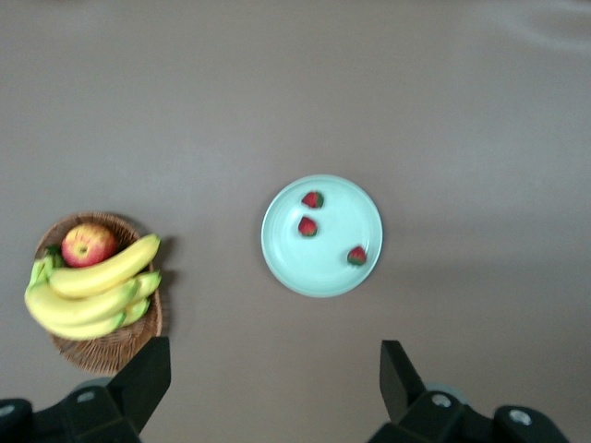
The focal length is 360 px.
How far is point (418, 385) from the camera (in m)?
0.116
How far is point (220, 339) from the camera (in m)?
0.631
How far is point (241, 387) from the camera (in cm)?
63.6
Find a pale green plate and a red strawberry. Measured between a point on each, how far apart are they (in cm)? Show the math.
Pale green plate: pixel (310, 265), depth: about 61.2 cm
Red strawberry: pixel (308, 228), depth: about 58.5 cm
Offset across the image: about 6.3 cm
Depth offset = 61.2 - 58.5 = 2.7 cm
Straight-line distance = sqrt(offset across the image^2 + depth offset^2) = sqrt(6.3^2 + 2.7^2) = 6.9 cm
